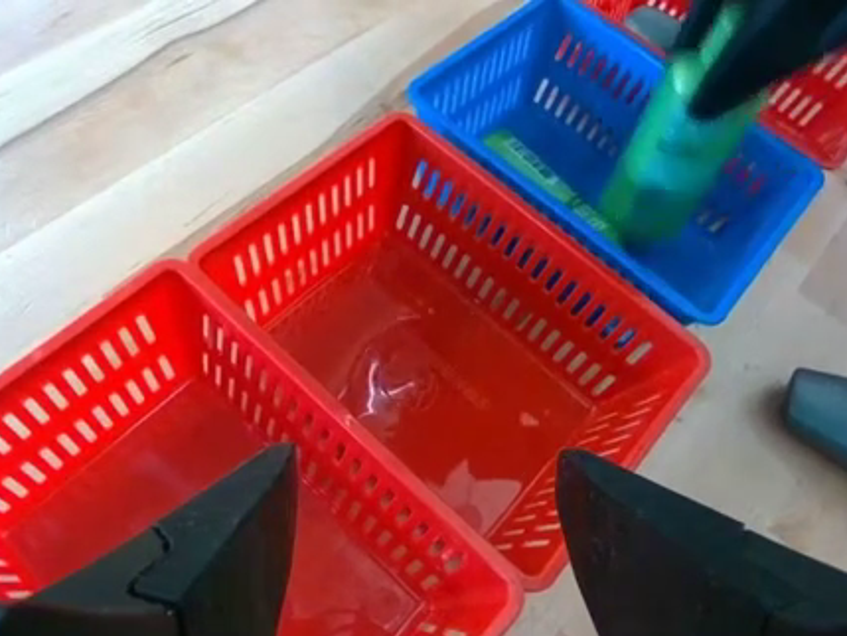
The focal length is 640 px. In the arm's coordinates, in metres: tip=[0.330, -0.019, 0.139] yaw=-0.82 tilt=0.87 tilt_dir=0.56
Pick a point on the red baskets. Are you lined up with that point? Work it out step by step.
Red baskets: at (324, 396)
Where the gripper would land if lowered straight down: (317, 592)
Error right in the image ≈ -0.008 m
Error up in the image ≈ 0.047 m
Image right, in the arm's axes = (cos(yaw), sin(yaw)) = (cos(-0.82), sin(-0.82)) = (0.682, -0.731)
Image up, in the arm's axes = (-sin(yaw), cos(yaw)) = (0.731, 0.682)
Move = error right × image right + error up × image up = -0.008 × (0.682, -0.731) + 0.047 × (0.731, 0.682) = (0.029, 0.038) m
Goal = tip + move = (0.330, -0.019) + (0.029, 0.038) = (0.359, 0.019) m
Distance to move = √(0.029² + 0.038²) = 0.048 m
Lined up (within 0.02 m)? 0.048 ≥ 0.02, so no
